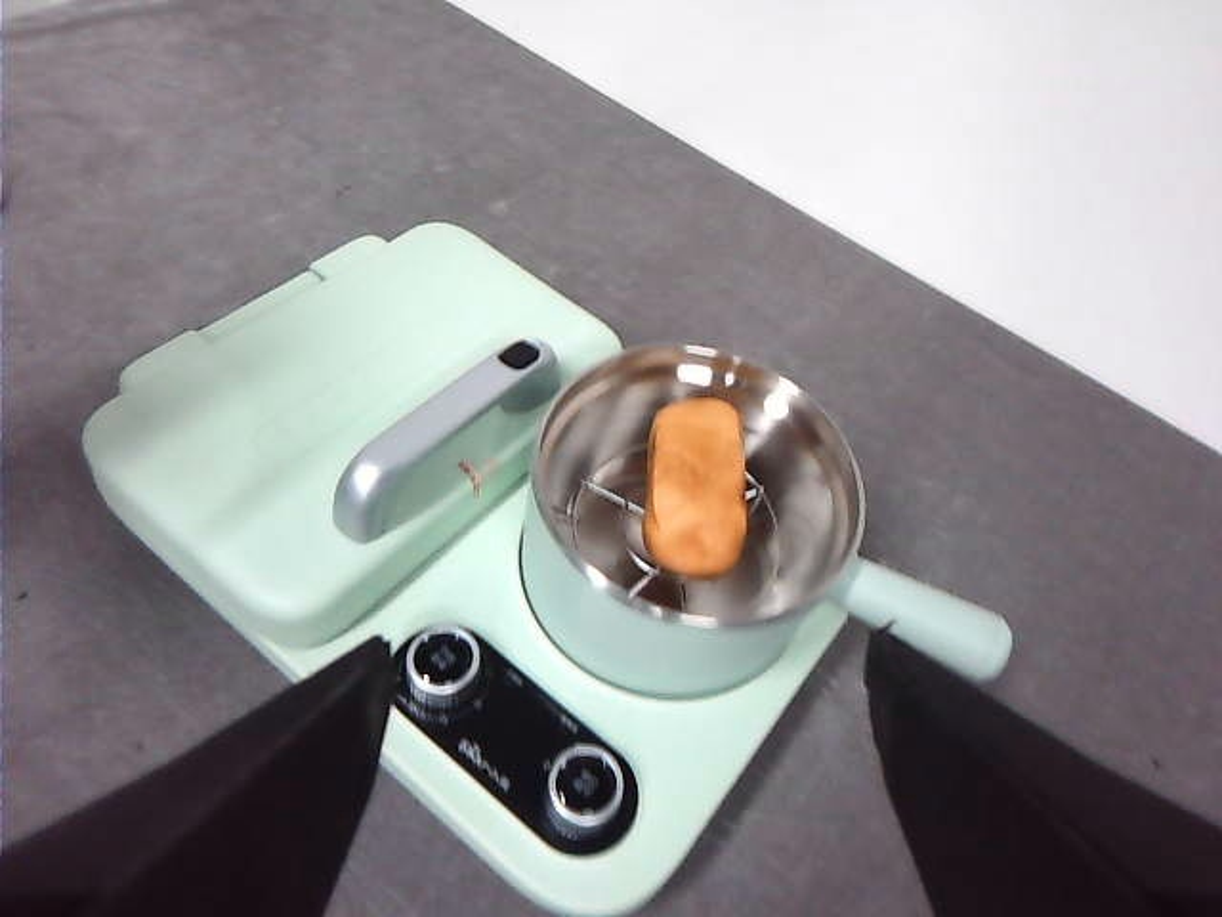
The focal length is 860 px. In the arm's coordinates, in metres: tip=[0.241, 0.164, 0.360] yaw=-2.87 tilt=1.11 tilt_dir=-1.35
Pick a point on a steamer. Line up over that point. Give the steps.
Steamer: at (659, 640)
Going straight down, the gripper lands: below the picture
Gap right in the picture ~ 0.040 m
Gap up in the picture ~ 0.127 m
Picture right, in the arm's axes = (cos(yaw), sin(yaw)) = (cos(-2.87), sin(-2.87)) = (-0.963, -0.268)
Picture up, in the arm's axes = (-sin(yaw), cos(yaw)) = (0.268, -0.963)
Move = gap right * picture right + gap up * picture up = 0.040 * (-0.963, -0.268) + 0.127 * (0.268, -0.963) = (-0.004, -0.133) m
Target = tip + move = (0.241, 0.164) + (-0.004, -0.133) = (0.237, 0.031) m
Distance to move = sqrt((-0.004)**2 + (-0.133)**2) = 0.133 m
Already lined up (within 0.02 m)? 0.133 >= 0.02, so no
